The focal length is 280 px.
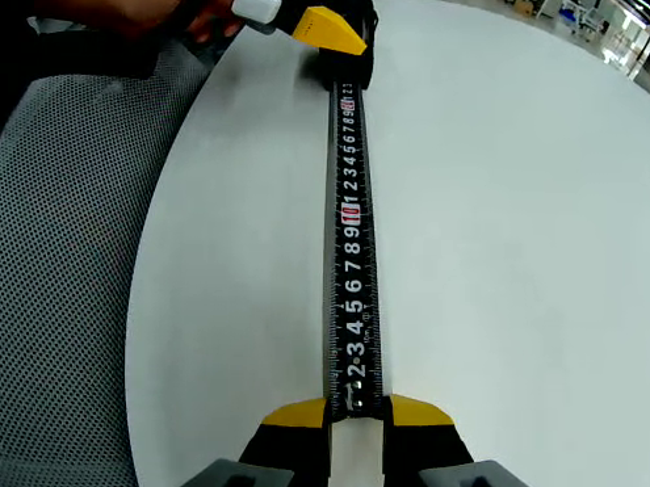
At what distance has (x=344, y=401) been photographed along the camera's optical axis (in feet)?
0.34

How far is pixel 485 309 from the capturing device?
13.1cm

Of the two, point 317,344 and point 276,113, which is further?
point 276,113

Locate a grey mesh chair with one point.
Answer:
[54,268]

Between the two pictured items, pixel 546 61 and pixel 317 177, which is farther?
pixel 546 61

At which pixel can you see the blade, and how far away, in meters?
(352,256), 0.135 meters

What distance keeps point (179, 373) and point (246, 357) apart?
4.7 centimetres

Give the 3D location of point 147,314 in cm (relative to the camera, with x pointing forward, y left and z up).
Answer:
(15.2, 11.8, -4.4)

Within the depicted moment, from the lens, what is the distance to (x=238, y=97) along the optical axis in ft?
0.74

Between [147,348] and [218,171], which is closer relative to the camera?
[147,348]

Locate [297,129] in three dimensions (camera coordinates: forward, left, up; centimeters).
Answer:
(19.7, 2.2, 8.6)

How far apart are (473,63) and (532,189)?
16.7cm

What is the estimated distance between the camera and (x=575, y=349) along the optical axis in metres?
0.11

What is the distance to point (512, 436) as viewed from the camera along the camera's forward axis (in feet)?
0.33

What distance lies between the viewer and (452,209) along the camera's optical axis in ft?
0.51

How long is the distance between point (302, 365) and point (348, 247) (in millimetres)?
65

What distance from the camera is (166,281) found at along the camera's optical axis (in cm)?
15.9

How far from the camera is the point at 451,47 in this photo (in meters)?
0.23

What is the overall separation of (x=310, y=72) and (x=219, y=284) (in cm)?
20.2
